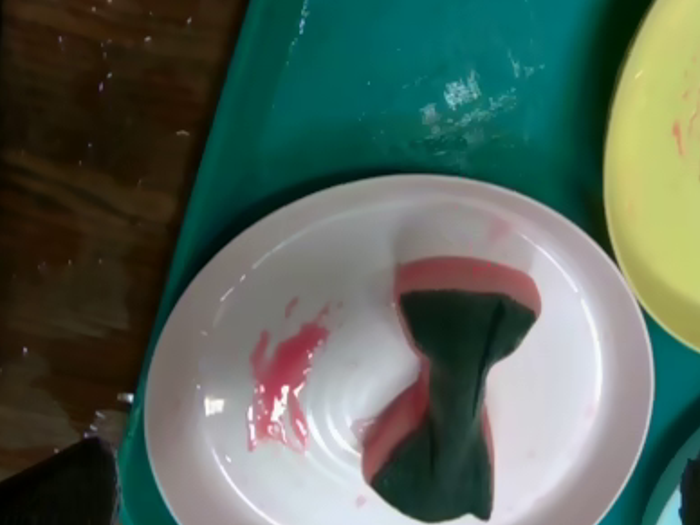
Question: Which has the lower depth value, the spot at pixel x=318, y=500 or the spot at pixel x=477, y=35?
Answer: spot at pixel x=477, y=35

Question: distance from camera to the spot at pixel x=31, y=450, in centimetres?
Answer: 23.6

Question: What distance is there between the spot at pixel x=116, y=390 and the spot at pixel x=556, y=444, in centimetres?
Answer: 17.8

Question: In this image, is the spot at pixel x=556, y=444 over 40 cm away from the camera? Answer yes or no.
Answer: no

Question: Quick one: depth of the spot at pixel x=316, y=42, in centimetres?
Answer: 19.2

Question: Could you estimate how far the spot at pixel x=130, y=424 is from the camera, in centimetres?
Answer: 22.0

